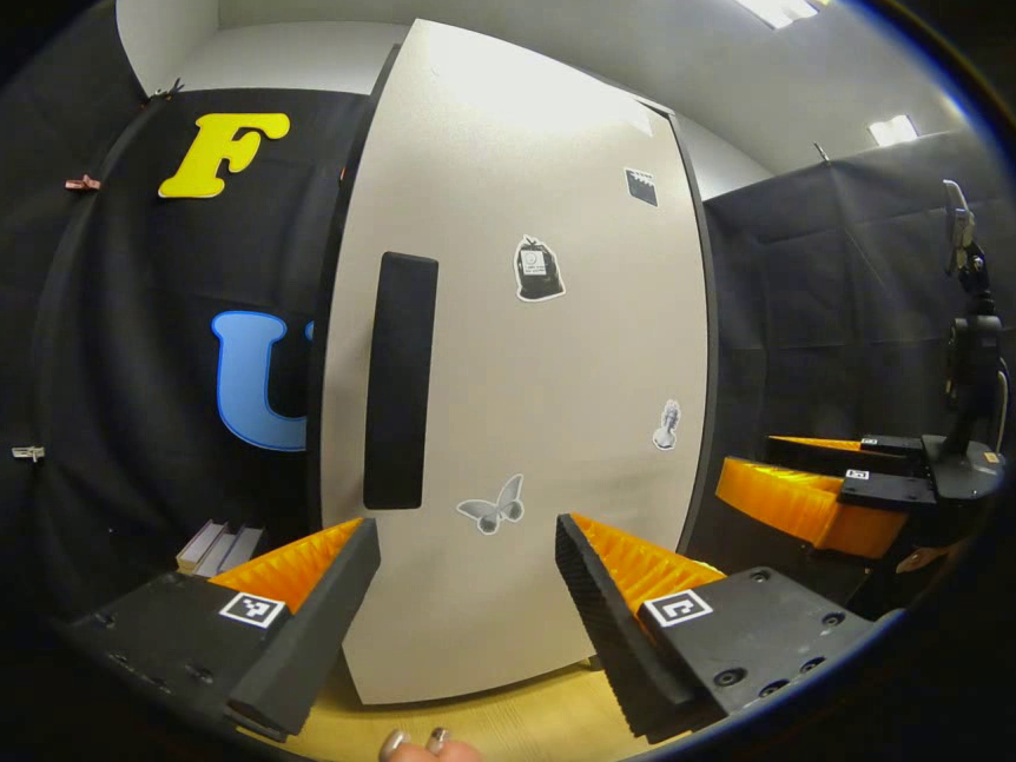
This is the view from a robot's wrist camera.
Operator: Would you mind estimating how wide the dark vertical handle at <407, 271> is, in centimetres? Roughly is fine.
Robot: About 4 centimetres across.
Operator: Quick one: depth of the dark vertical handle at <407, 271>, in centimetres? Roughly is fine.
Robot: Looks like 28 centimetres.
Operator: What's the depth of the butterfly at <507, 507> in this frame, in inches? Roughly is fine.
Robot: 11 inches.
